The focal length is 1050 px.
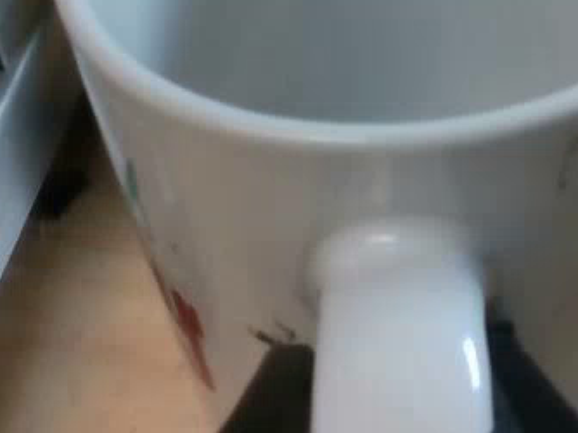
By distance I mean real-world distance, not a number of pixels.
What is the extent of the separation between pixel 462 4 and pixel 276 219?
7.8 centimetres

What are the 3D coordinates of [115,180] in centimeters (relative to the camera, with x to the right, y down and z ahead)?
(-5.3, -1.1, 32.7)

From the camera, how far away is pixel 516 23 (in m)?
0.171

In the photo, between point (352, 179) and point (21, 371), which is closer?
point (352, 179)

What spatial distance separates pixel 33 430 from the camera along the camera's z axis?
0.913 feet

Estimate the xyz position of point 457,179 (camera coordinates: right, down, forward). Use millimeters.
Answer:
(17, -4, 106)

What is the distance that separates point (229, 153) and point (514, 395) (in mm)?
38

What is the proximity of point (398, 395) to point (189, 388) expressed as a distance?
0.640 ft

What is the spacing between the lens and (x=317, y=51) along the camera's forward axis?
0.180 meters

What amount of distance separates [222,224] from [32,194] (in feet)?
0.607

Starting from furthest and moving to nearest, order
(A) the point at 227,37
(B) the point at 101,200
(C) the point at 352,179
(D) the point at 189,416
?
(B) the point at 101,200, (D) the point at 189,416, (A) the point at 227,37, (C) the point at 352,179

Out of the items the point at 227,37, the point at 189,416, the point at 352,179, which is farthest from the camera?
the point at 189,416

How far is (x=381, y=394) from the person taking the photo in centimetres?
9.3

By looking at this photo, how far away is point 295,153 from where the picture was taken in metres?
0.104

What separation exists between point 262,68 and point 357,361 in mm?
90

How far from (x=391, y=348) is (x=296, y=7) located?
0.091 meters

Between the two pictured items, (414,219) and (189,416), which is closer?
(414,219)

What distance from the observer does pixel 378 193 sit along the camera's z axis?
106mm

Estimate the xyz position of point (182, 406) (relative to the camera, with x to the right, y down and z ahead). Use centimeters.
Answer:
(-2.7, 4.9, 27.9)

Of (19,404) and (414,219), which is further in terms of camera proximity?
(19,404)

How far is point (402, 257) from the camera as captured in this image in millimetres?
107

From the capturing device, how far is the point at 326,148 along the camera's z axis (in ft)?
0.338

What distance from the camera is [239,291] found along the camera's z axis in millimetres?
125
